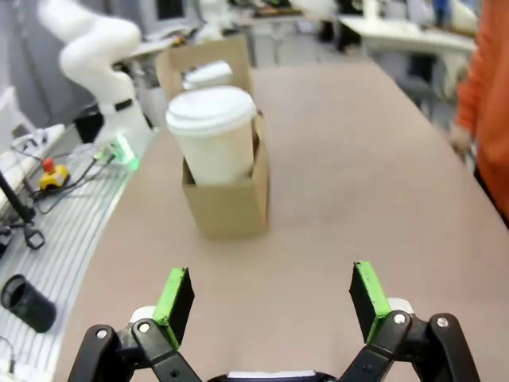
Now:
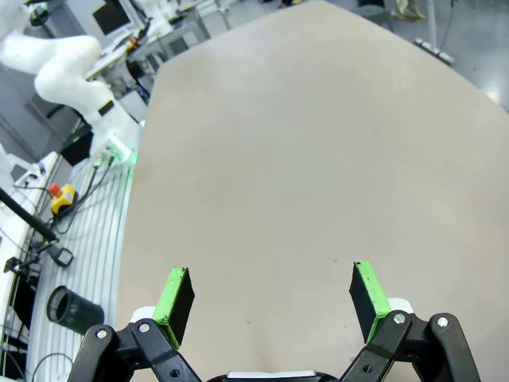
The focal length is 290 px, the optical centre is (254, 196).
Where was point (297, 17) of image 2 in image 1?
[345, 75]
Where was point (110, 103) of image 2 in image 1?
[129, 101]
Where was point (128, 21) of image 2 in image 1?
[183, 16]
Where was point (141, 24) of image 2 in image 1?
[195, 23]
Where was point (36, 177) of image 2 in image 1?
[36, 145]
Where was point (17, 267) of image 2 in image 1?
out of view
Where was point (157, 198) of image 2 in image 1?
[135, 233]
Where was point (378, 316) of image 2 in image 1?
on the gripper
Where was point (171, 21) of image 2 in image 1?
[224, 32]
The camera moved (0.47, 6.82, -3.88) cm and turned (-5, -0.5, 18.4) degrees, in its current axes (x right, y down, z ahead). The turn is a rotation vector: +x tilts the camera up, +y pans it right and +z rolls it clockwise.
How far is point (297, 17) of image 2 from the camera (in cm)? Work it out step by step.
Match in image 1: (345, 75)
Lens distortion: too large to triangulate
Estimated depth ≈ 73.8 cm
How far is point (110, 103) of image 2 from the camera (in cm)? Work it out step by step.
Match in image 1: (129, 101)
Lens distortion: too large to triangulate
Estimated depth ≈ 75.0 cm
